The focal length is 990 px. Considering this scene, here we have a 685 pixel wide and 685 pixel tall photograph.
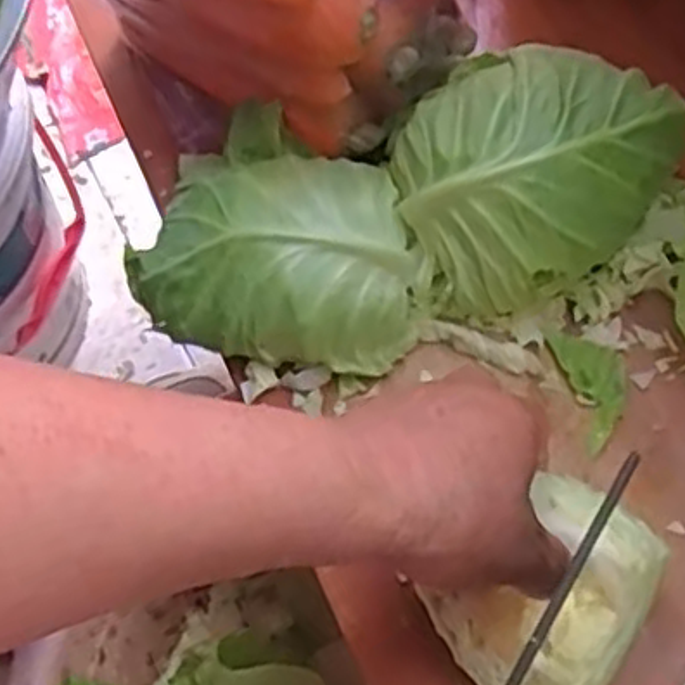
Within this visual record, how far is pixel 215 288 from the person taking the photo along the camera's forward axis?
47.5cm

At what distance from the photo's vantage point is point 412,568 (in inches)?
13.10

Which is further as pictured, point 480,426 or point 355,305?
point 355,305

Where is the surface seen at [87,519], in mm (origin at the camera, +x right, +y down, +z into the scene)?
(-66, 46, 263)

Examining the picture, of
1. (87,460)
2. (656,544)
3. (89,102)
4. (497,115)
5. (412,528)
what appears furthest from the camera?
(89,102)

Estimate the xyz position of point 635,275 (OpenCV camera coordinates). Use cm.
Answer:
(14.7, -3.3, 49.0)

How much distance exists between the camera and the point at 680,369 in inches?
18.68

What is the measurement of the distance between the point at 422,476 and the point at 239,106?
27.3cm

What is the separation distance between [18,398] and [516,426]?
0.589 ft

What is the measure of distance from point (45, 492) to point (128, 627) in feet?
1.275

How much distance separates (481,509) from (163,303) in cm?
22.3

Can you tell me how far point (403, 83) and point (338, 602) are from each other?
0.852 ft

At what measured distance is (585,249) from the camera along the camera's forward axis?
1.518 feet

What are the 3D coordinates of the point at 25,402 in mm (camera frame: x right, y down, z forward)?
(-83, 15, 263)

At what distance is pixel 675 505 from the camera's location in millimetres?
448

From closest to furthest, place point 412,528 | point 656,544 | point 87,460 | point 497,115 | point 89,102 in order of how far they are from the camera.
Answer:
point 87,460, point 412,528, point 656,544, point 497,115, point 89,102

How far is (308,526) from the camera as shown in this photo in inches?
12.05

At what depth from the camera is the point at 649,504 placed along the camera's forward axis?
0.449 m

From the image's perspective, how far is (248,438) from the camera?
30.0 cm

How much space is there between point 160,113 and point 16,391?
1.121 feet

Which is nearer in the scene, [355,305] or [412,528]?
[412,528]

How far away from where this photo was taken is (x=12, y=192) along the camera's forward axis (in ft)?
2.021

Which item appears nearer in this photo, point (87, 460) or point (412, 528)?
point (87, 460)
